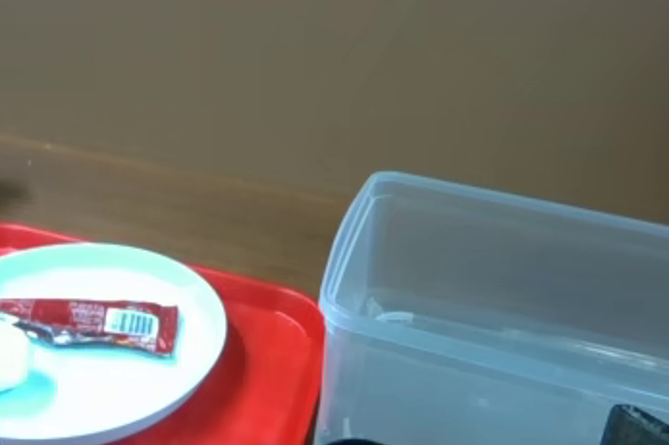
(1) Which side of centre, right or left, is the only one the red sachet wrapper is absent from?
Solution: Right
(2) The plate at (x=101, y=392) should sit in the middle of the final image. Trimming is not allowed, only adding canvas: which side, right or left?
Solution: Left
